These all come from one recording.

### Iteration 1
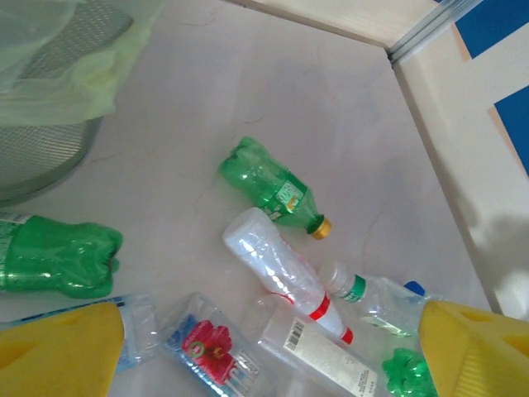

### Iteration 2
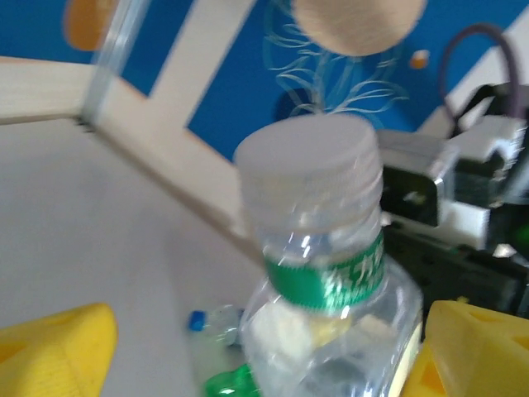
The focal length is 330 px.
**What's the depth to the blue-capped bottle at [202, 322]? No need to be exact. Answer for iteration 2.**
50 cm or so.

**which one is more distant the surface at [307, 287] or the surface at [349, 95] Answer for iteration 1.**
I'd go with the surface at [349, 95].

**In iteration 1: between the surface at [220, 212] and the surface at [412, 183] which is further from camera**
Probably the surface at [412, 183].

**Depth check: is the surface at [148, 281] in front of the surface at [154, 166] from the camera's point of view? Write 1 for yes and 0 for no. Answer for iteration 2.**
1

